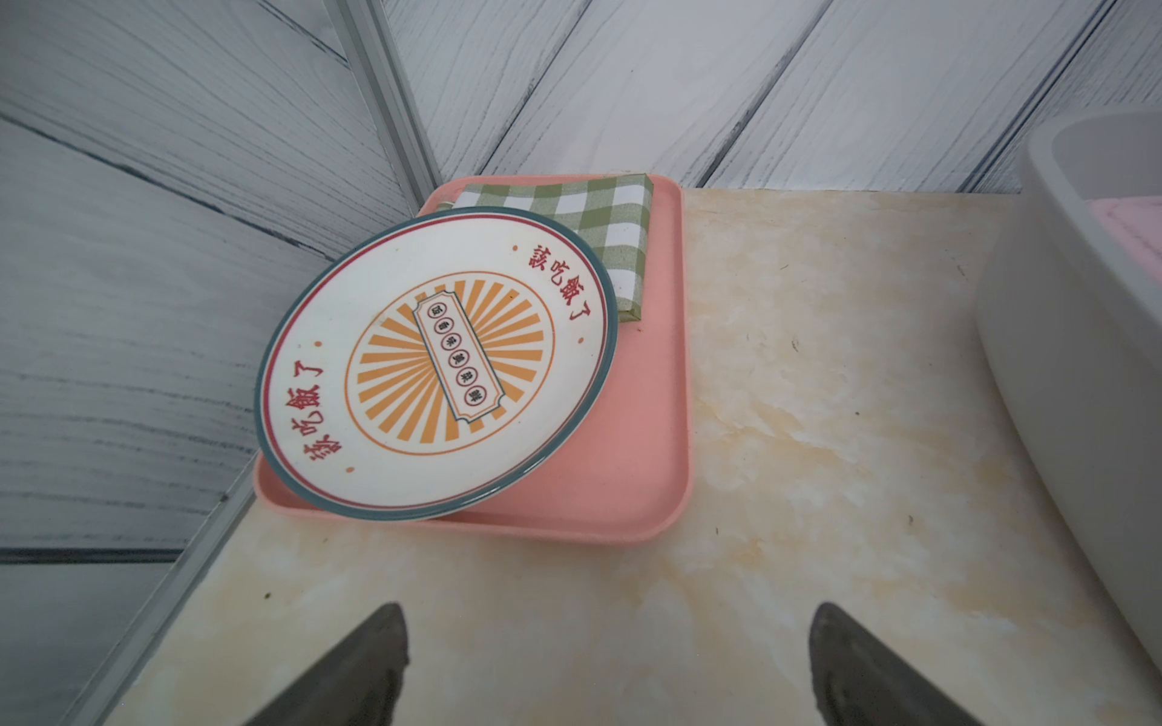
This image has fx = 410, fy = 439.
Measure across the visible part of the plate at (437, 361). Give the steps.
Actual size: about 19.4 cm
Opposite edges: (277, 472), (595, 256)
Size in the image = sqrt((595 - 277)^2 + (472 - 256)^2) = 384 px
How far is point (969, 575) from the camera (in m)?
0.168
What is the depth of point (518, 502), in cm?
19.4
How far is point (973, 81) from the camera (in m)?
0.300
